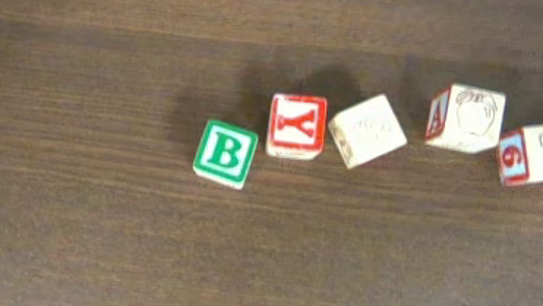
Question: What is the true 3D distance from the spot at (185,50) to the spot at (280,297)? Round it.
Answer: Approx. 17 cm

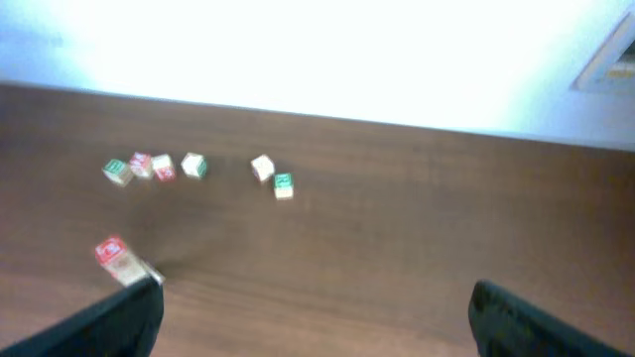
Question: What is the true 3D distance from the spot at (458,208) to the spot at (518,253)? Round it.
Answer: Approx. 11 cm

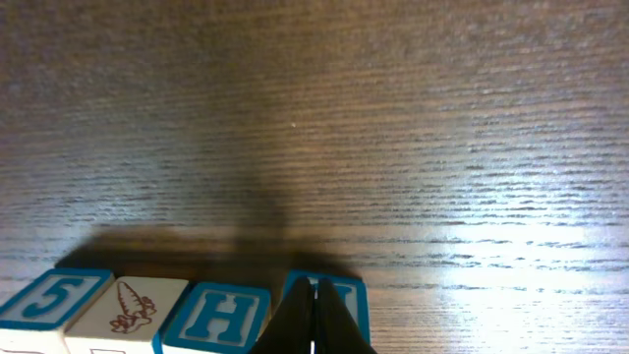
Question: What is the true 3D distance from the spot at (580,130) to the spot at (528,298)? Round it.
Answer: Approx. 6 cm

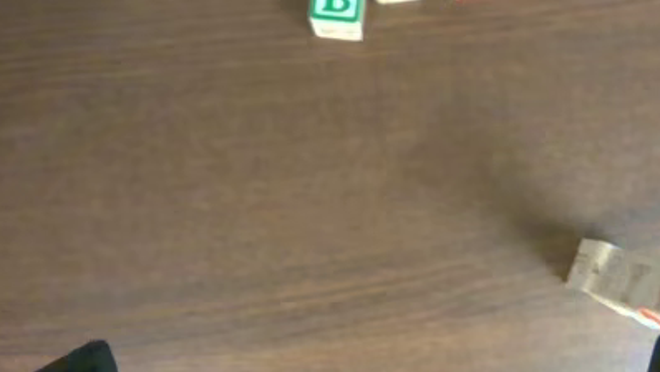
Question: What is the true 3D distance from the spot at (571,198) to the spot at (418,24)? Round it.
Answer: Approx. 15 cm

